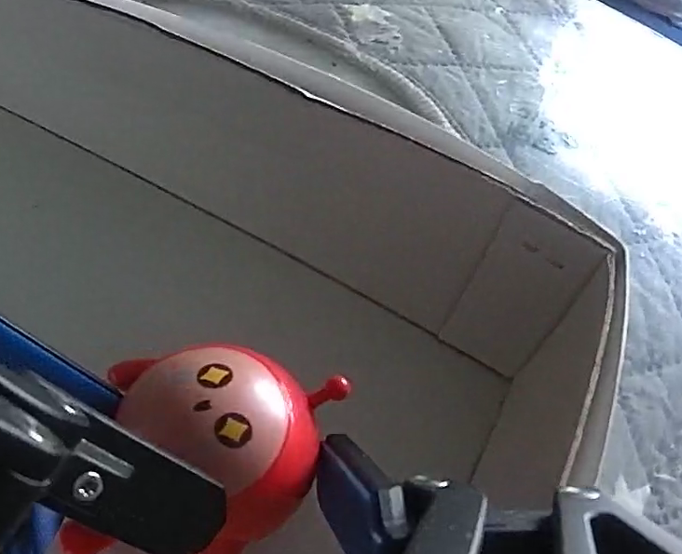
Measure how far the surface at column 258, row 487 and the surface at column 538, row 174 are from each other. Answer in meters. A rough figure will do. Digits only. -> 0.21
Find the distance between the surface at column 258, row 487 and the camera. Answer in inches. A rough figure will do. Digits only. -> 5
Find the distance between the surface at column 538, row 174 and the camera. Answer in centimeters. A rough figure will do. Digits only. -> 29
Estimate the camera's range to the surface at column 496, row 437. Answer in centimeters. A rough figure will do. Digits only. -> 20
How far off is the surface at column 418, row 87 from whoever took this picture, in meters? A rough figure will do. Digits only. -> 0.31
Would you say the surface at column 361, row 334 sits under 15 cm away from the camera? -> no
